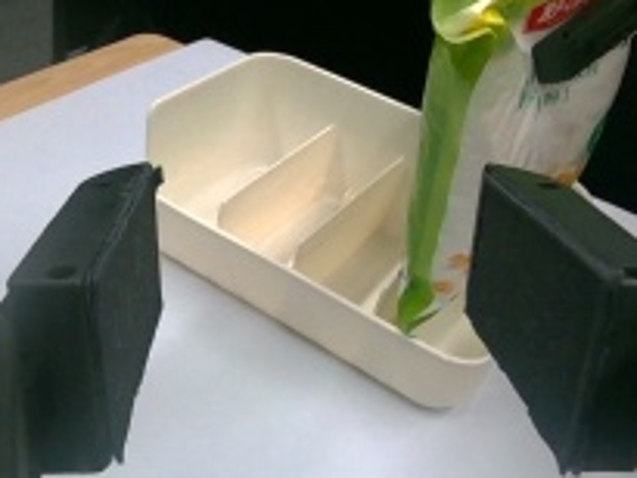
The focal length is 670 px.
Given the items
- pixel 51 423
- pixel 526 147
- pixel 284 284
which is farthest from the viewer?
pixel 284 284

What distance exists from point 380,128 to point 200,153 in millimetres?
118

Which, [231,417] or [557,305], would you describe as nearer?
[557,305]

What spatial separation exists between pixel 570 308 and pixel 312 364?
0.29 meters

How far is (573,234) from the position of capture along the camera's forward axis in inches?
3.47

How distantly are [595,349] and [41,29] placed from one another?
2254 mm

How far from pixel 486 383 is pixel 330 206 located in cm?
16.0

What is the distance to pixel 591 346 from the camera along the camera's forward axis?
0.08 meters

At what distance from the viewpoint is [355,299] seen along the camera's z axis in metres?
0.41

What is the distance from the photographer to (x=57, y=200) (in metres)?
0.44

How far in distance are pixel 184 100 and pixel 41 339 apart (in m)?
0.34

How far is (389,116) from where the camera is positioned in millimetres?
434

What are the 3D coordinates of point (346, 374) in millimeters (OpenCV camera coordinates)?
(15, 74, 371)

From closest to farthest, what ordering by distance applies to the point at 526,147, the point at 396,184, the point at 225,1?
the point at 526,147, the point at 396,184, the point at 225,1

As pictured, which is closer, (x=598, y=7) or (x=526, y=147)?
(x=598, y=7)

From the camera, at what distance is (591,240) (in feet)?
0.28

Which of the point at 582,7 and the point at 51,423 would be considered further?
the point at 582,7

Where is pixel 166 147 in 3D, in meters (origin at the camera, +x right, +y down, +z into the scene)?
(-0.092, -0.055, 0.400)

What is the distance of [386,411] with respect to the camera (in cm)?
35.7

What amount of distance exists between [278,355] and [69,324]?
0.992 ft

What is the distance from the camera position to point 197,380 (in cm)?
34.6

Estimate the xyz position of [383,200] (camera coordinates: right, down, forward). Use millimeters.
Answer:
(41, -25, 437)

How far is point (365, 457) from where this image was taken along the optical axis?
0.33 meters
